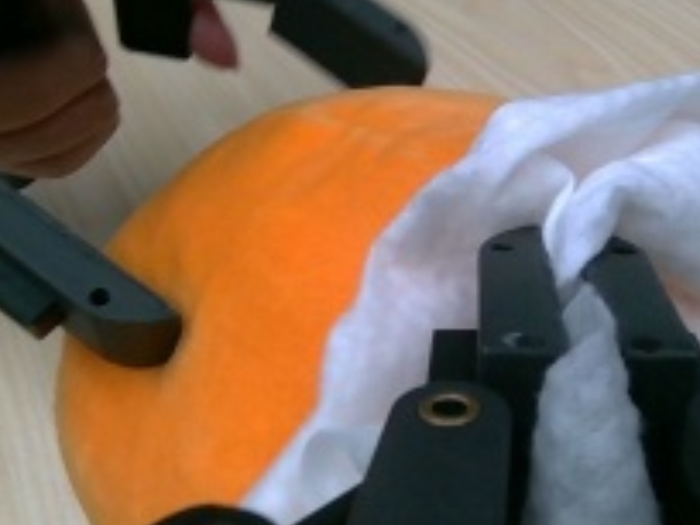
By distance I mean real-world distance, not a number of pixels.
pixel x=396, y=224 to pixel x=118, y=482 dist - 5.6 cm
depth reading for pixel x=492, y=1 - 32.1 cm
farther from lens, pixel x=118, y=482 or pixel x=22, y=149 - pixel x=22, y=149
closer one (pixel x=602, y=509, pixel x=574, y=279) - pixel x=602, y=509
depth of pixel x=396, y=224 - 10.0 cm
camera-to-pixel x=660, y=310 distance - 7.9 cm
